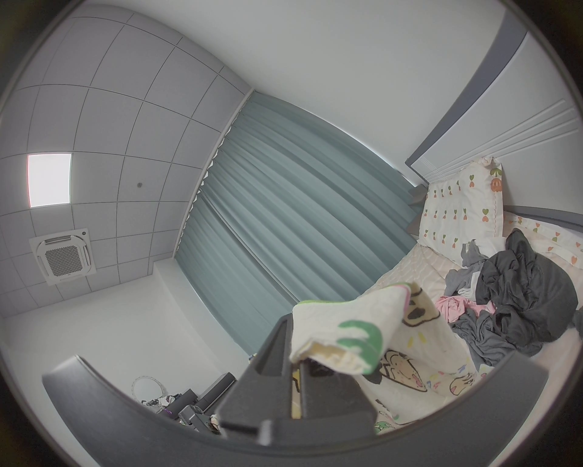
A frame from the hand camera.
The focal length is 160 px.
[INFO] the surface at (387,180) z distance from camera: 4.2 ft
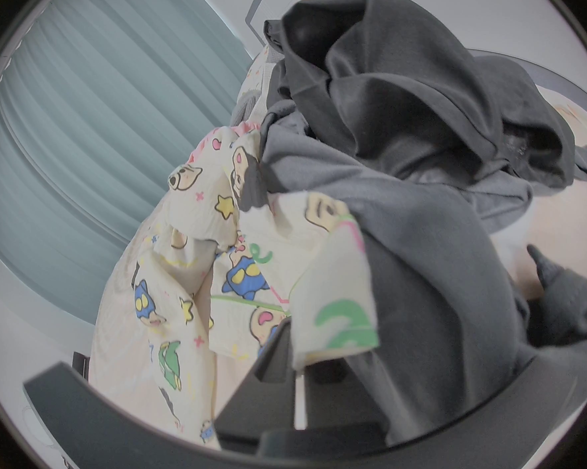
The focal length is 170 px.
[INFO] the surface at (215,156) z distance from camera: 0.5 ft
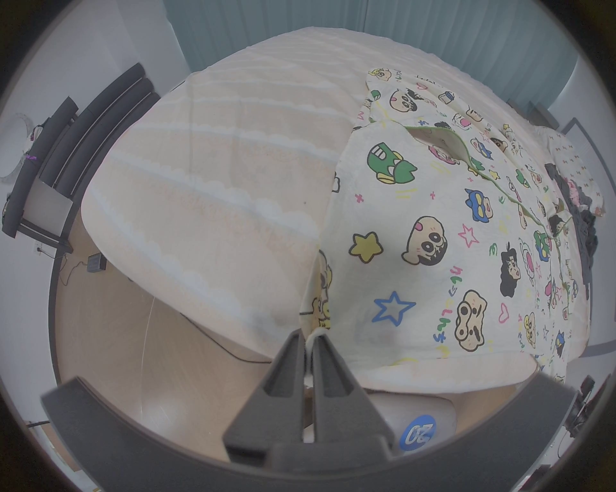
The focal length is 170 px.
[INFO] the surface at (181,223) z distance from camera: 0.4 ft
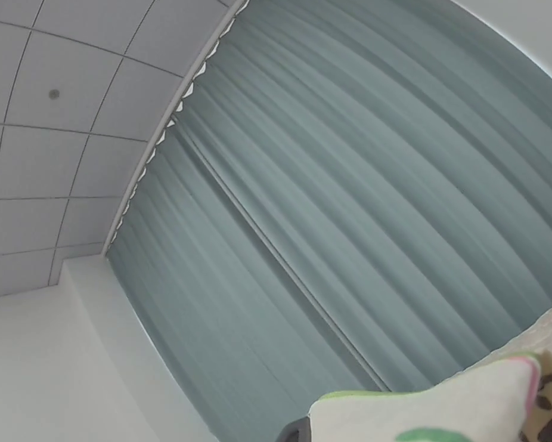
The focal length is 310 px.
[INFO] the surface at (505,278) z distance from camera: 3.9 ft
